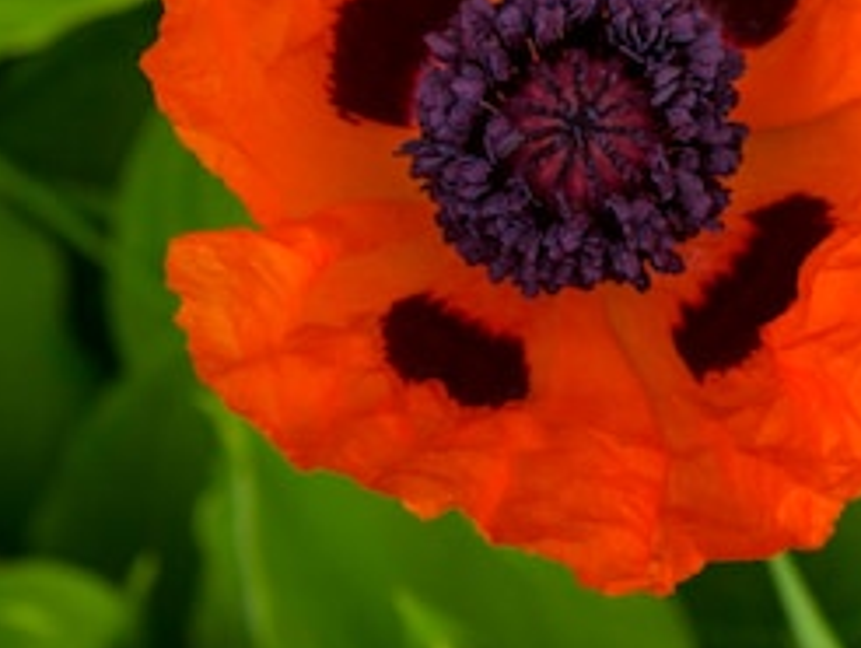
(1) At what distance from the camera does the dark purple center appear?
1: 0.491 m 2: 0.267 m
Solution: 1
(2) Width of the dark purple center greater than 0.068 m?
1: No 2: Yes
Solution: 1
